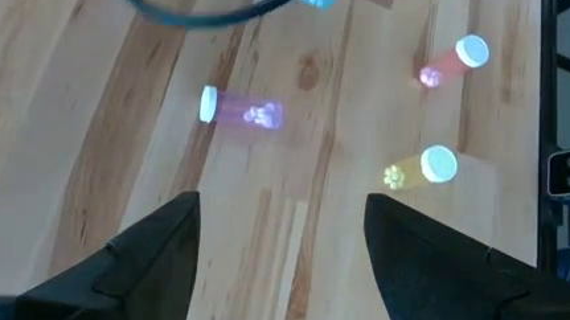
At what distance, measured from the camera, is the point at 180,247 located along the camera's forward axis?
0.081 m

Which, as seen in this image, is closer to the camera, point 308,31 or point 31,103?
point 31,103

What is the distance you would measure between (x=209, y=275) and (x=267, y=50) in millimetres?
190

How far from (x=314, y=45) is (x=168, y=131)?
15.3 centimetres

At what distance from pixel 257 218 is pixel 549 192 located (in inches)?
11.23

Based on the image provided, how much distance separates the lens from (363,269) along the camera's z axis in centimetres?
35.2

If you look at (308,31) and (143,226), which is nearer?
(143,226)

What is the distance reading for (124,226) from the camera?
295mm

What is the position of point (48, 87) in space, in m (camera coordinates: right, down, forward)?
(-0.172, -0.052, 0.296)

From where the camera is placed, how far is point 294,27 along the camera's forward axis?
37.9cm

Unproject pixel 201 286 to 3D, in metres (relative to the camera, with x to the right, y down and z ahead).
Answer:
(-0.060, 0.090, 0.305)

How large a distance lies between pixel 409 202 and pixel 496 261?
0.315 meters

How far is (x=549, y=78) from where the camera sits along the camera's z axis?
47.4 cm

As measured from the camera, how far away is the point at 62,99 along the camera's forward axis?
297 millimetres

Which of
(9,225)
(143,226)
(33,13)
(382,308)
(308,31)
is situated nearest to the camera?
(143,226)

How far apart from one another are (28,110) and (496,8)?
469mm

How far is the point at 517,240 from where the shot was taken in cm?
41.1

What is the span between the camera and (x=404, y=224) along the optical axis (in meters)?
0.089

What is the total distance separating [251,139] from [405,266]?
0.860 ft

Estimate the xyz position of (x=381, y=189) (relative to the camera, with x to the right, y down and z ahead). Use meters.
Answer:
(0.081, 0.025, 0.373)

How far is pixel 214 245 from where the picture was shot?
0.315 m

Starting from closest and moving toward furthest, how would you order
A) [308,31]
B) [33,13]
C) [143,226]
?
[143,226] → [33,13] → [308,31]

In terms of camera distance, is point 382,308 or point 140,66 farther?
point 382,308
